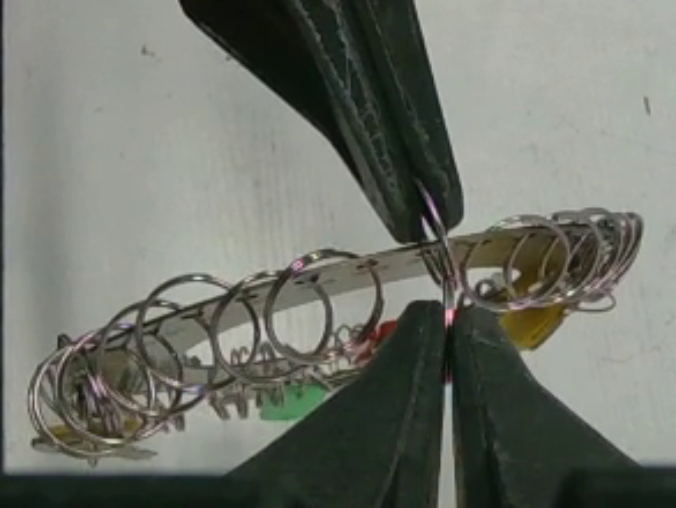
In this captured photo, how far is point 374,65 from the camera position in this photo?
5.85 inches

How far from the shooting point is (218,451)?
41.4 cm

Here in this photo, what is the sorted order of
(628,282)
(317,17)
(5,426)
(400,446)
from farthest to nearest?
(628,282) → (5,426) → (317,17) → (400,446)

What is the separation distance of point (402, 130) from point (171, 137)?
0.318m

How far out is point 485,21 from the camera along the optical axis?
0.512 metres

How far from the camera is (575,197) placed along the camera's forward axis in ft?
1.600

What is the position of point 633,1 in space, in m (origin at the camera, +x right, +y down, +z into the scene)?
(0.182, -0.157, 0.538)

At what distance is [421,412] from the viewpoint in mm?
104

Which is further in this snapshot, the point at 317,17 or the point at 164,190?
the point at 164,190

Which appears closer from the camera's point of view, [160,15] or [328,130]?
[328,130]

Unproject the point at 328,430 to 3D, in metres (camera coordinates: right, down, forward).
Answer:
(-0.001, 0.018, 0.095)

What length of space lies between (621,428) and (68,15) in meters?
0.345

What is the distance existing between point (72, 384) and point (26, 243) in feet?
0.778

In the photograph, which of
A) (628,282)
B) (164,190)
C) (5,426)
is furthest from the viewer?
(628,282)

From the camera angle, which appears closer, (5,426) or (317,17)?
(317,17)

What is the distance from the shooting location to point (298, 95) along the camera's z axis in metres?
0.175

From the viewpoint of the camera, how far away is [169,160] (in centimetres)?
45.0

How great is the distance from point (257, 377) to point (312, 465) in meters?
0.111

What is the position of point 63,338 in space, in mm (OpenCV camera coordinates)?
(-93, 29, 329)

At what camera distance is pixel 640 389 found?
0.461m

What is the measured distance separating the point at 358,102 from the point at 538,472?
3.25 inches

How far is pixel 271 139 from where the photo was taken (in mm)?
463

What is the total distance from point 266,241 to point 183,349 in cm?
25.0
